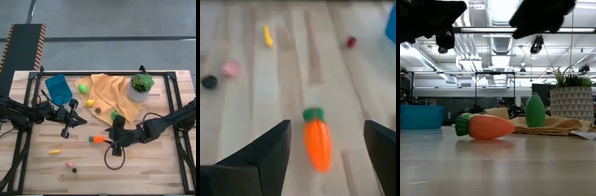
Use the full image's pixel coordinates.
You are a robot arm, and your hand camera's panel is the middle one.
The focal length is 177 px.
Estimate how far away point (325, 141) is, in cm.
24.2
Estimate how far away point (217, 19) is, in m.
0.407
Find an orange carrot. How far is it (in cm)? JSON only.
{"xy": [318, 140], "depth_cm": 24.1}
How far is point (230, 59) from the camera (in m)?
0.347
